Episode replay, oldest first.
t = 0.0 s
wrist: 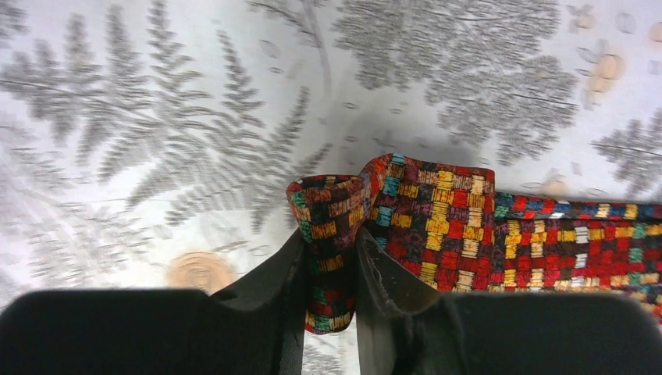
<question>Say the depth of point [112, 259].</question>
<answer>18.3 centimetres</answer>
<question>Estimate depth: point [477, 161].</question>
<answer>16.5 centimetres</answer>
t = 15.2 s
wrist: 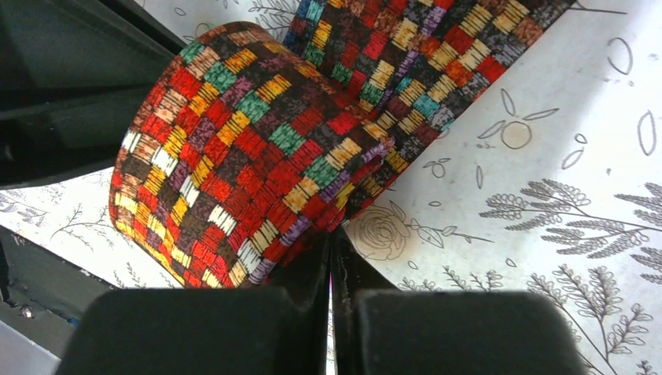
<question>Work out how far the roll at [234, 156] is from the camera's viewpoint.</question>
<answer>8.7 centimetres</answer>
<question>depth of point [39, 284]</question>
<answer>27.9 centimetres</answer>
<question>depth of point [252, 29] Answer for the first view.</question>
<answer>14.7 centimetres</answer>
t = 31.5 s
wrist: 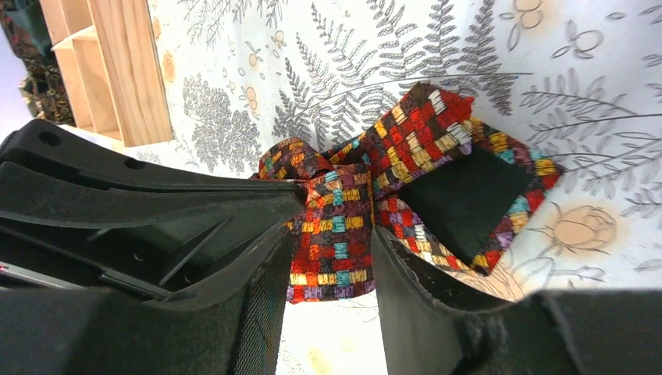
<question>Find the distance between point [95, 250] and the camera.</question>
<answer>14.2 centimetres</answer>
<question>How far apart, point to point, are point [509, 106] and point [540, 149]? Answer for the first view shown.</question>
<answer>2.7 centimetres</answer>
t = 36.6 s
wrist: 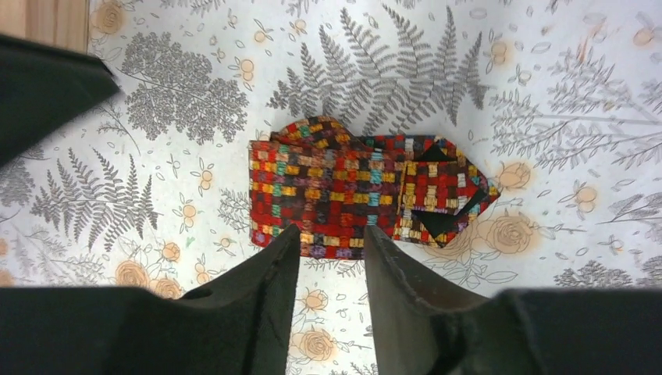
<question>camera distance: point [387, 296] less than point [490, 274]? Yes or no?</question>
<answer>Yes</answer>
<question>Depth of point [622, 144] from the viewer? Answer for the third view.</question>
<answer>10.8 centimetres</answer>
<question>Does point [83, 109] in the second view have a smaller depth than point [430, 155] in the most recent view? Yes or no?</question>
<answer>Yes</answer>
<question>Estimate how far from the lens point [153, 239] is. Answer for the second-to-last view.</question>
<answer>16.1 centimetres</answer>
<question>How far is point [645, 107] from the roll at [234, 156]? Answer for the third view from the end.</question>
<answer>11.9 centimetres</answer>
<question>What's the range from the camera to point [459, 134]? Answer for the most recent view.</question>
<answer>23.0 centimetres</answer>
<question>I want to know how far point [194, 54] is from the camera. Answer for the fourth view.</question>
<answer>27.5 centimetres</answer>
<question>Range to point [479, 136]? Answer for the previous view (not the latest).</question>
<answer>13.6 centimetres</answer>
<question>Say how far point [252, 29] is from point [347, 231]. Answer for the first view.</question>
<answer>9.7 centimetres</answer>
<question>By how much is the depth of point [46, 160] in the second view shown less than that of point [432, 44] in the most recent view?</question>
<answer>12.2 centimetres</answer>
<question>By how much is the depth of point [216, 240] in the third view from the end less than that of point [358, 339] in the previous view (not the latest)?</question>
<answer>14.2 centimetres</answer>
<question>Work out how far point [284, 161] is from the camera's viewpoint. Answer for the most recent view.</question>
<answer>20.0 centimetres</answer>
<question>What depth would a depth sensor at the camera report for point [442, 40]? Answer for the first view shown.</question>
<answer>14.8 centimetres</answer>
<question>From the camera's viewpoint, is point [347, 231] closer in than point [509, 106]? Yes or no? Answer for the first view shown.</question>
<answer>Yes</answer>
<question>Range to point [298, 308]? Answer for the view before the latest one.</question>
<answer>27.8 centimetres</answer>
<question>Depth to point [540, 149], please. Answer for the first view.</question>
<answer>16.3 centimetres</answer>
